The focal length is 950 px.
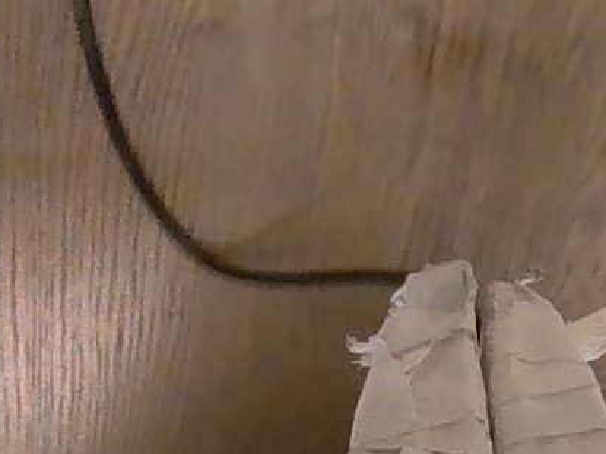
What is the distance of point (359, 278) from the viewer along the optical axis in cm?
61.6

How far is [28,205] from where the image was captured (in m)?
0.529

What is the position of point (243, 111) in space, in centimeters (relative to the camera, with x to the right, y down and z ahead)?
(-3.2, -6.3, 54.7)

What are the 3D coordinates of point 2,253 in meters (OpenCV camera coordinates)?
(-0.163, 0.016, 0.534)

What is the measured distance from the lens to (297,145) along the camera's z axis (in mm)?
566

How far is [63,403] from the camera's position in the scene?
1.907 feet

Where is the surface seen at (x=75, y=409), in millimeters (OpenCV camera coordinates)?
(-139, 114, 585)

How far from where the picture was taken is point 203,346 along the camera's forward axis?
598mm

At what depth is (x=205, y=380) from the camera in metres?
0.607

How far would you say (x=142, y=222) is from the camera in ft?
1.814

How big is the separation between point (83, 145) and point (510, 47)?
260mm

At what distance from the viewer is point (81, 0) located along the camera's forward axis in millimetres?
493

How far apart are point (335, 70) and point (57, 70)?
15.2 cm

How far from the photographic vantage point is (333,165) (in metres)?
0.578
